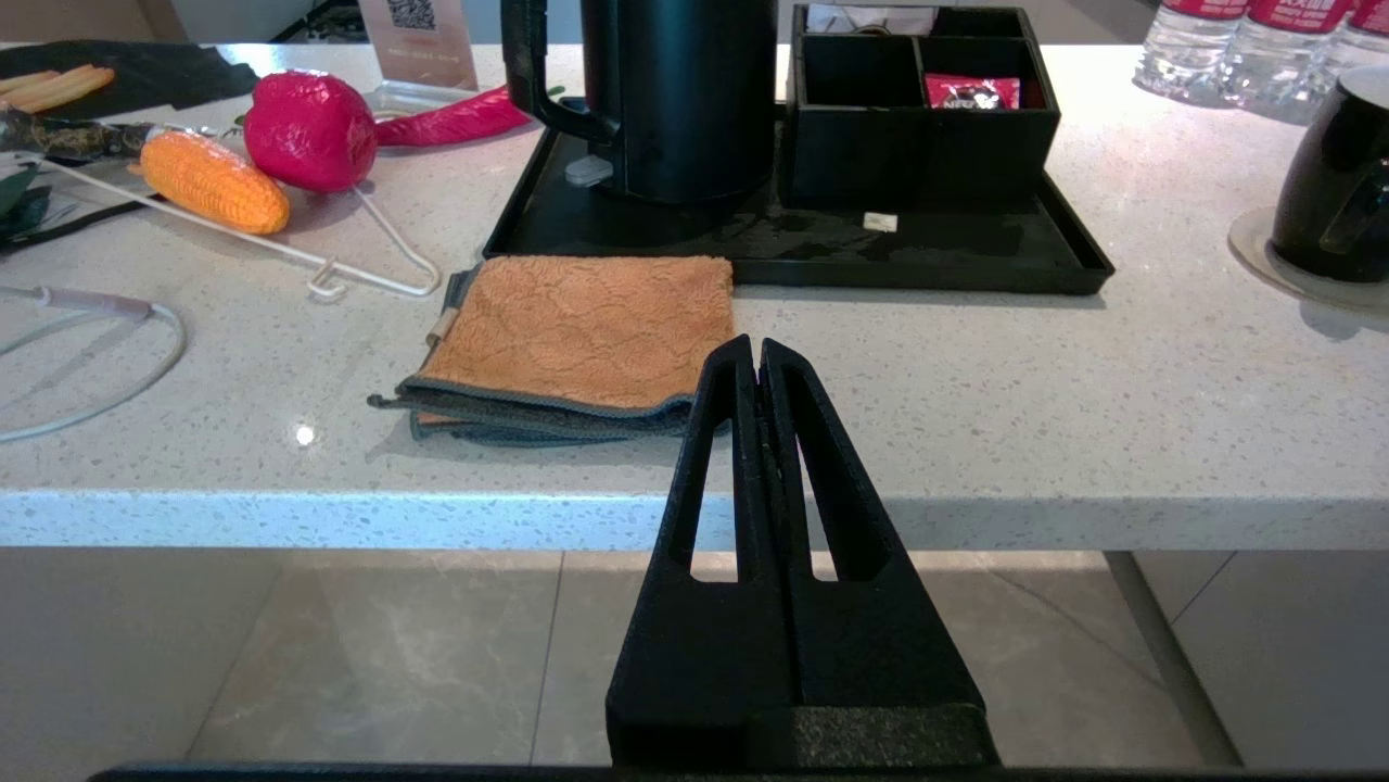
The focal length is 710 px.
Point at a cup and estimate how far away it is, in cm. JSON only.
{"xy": [1333, 202], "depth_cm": 39.4}
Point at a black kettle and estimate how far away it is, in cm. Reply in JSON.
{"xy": [677, 117], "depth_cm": 43.5}
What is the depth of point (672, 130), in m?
0.441
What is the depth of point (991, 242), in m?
0.446
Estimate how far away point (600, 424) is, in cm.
30.4
